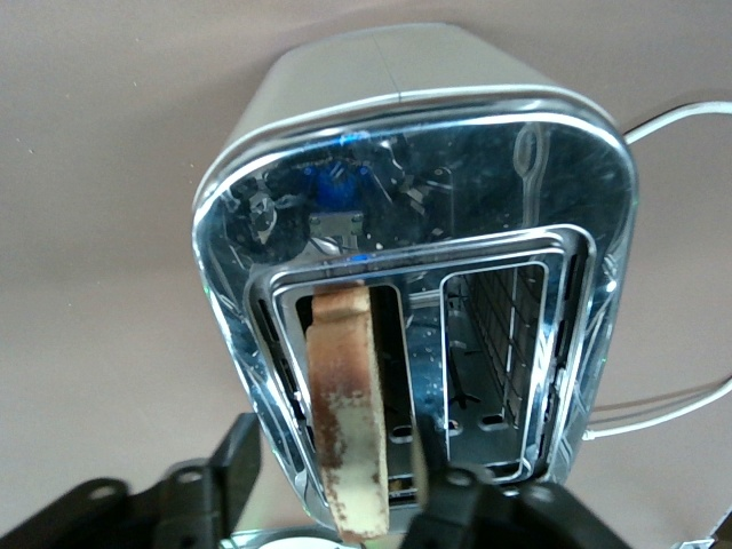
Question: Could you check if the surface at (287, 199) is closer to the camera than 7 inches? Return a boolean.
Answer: true

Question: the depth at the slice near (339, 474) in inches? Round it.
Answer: 6 inches

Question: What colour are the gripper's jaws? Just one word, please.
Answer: Black

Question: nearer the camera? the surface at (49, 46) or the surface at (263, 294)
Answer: the surface at (263, 294)

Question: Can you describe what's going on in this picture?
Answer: A shiny two-slot toaster sits on a plain, pale surface, with a slice of bread sticking up out of one slot and the other slot empty. Two dark gripper jaws reach in from the bottom of the view, on either side of the bread. White cords run off to the right.

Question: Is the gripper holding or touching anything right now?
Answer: The gripper's jaws are open on either side of a slice of bread, but it isn't clear that they are touching it.

